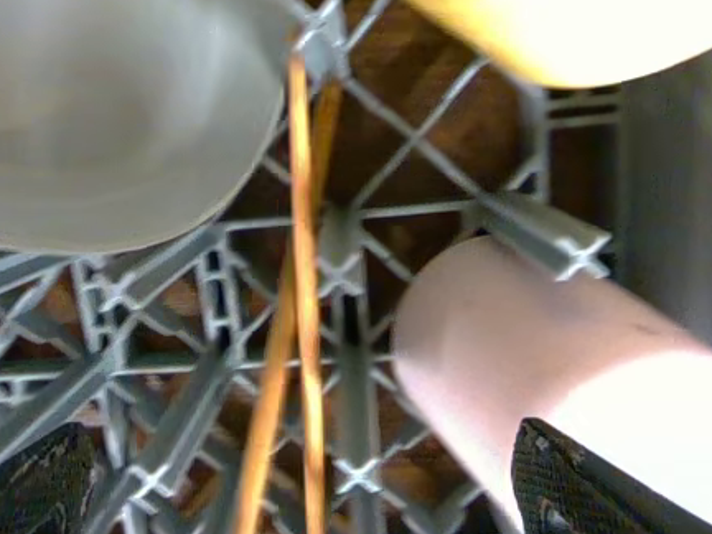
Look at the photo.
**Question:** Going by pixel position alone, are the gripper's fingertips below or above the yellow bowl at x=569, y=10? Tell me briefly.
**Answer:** The gripper's fingertips appear below the yellow bowl at x=569, y=10 in the photo.

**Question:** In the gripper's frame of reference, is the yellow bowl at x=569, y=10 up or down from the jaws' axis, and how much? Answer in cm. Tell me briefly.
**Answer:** The gripper should go 7.0 centimetres up.

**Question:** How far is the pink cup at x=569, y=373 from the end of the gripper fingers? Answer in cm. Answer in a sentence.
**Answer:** The Euclidean distance from the gripper fingertips to the pink cup at x=569, y=373 is 5.8 centimetres.

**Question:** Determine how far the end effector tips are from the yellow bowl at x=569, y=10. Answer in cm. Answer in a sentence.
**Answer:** The distance from the fingertips to the yellow bowl at x=569, y=10 is 9.4 centimetres.

